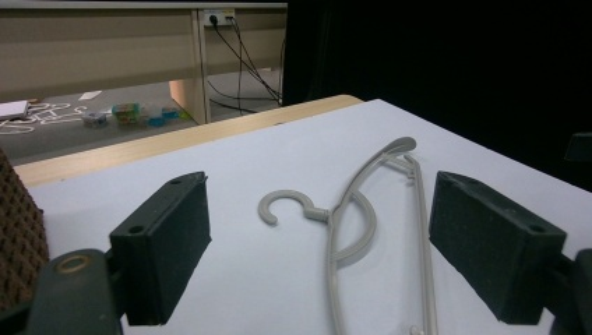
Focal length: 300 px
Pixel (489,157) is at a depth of 0.505 m.
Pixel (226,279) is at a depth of 0.283 m.
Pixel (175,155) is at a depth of 0.443 m.
